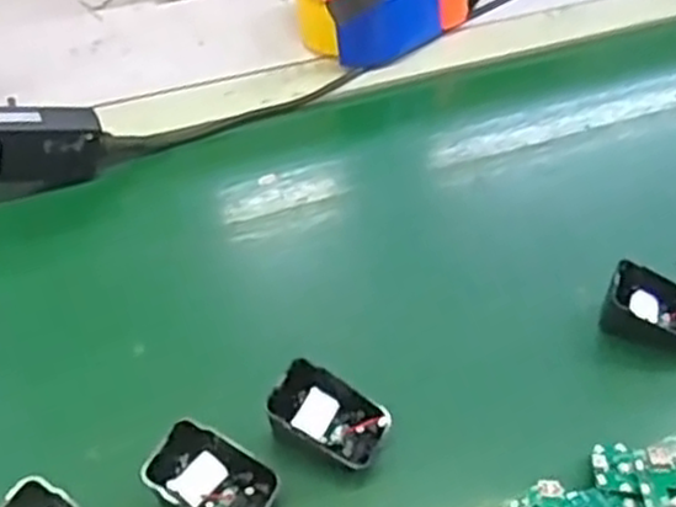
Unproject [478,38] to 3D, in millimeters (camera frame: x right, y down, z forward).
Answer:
(134, -205, 818)

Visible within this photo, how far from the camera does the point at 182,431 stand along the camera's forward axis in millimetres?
508

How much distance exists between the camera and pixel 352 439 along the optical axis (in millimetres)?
531

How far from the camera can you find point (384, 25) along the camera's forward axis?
0.755m

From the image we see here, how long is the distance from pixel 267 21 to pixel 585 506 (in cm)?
54.9

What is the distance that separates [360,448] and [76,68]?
1.485ft

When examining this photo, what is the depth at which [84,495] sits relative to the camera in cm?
54.0

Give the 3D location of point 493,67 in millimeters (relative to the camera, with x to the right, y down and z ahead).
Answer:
(140, -169, 776)

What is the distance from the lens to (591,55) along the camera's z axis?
2.588 feet

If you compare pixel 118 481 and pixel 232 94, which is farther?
pixel 232 94

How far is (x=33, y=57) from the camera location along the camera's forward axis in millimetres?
796

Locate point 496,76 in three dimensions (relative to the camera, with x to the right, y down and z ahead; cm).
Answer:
(14.3, -15.9, 77.3)

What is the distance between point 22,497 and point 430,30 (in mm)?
513

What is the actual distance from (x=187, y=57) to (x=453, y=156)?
26.4cm

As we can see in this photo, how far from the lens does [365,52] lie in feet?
2.488

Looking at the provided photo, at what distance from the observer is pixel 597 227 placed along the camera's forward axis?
2.194 feet

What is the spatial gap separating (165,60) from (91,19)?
0.102 metres

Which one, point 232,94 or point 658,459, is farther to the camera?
point 232,94

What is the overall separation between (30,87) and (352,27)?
282 mm

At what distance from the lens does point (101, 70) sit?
783 mm
